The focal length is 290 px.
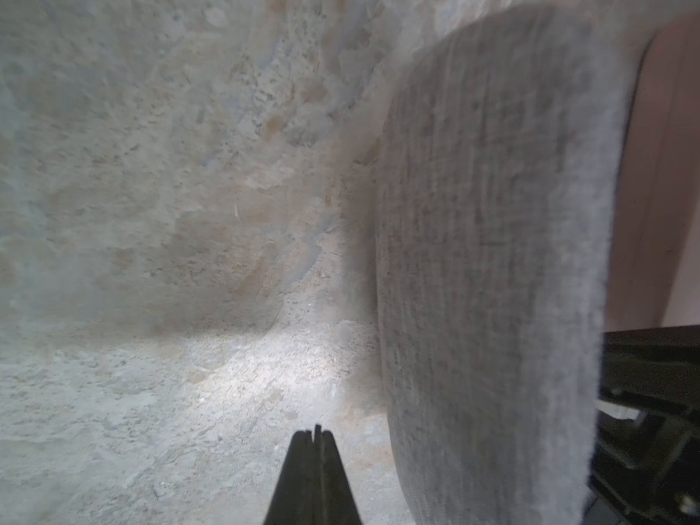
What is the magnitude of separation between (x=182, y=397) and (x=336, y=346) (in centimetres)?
6.6

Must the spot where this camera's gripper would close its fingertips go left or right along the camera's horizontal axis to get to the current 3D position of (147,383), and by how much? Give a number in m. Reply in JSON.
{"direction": "left", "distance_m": 0.066}

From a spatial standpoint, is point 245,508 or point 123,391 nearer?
point 123,391

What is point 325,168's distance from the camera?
0.11m

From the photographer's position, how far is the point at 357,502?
0.16m

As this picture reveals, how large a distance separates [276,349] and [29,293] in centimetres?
8.4

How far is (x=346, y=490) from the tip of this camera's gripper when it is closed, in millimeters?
30

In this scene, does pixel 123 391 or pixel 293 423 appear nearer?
pixel 123 391

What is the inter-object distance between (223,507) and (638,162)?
0.24m

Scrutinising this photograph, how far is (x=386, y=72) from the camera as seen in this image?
10.8 cm

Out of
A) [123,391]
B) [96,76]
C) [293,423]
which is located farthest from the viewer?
[293,423]

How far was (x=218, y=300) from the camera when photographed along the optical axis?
105mm

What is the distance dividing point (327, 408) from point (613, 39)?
19.3cm

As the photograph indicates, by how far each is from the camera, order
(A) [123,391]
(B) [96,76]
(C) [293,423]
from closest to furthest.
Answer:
(B) [96,76] → (A) [123,391] → (C) [293,423]

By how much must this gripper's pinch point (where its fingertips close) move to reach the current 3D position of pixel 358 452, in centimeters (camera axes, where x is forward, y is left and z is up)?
(5.7, -1.5, -3.8)

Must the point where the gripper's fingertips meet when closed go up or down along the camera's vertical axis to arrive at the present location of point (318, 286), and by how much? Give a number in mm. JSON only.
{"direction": "up", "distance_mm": 45}

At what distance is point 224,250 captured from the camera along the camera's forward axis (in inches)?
3.99

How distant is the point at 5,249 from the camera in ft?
0.25

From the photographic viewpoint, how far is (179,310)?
100 mm

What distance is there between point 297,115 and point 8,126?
0.268 ft

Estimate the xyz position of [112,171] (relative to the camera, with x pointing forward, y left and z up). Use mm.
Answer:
(83, 73, 26)

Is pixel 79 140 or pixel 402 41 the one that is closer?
pixel 79 140

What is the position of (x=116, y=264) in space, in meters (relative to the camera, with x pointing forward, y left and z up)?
(0.089, 0.078, -0.001)

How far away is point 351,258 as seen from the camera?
121 millimetres

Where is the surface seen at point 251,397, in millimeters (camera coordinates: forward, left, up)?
(119, 42, -54)

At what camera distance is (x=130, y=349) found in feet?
0.32
